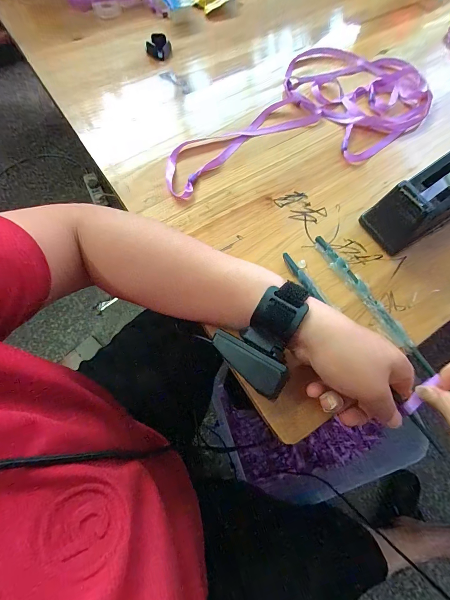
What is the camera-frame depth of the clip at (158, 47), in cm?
44.8
